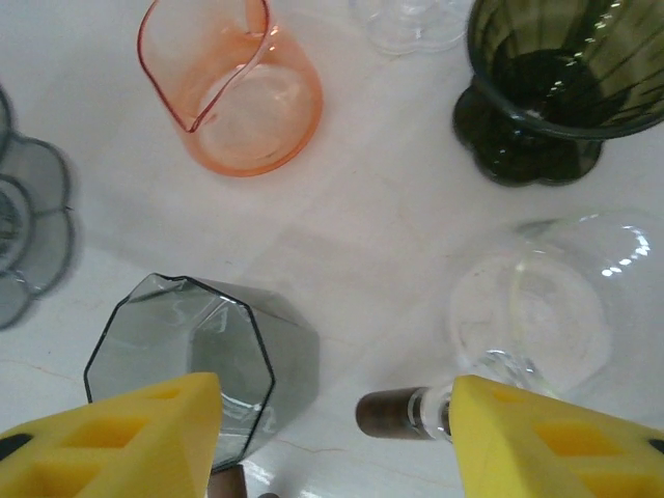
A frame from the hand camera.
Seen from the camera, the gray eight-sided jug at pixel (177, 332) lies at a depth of 6.6 inches.
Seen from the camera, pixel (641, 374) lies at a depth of 8.9 inches.
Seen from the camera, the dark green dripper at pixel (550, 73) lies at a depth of 9.6 inches.
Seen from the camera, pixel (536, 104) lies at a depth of 10.2 inches.
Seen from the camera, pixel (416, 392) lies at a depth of 6.4 inches.
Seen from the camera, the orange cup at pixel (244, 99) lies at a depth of 11.8 inches.
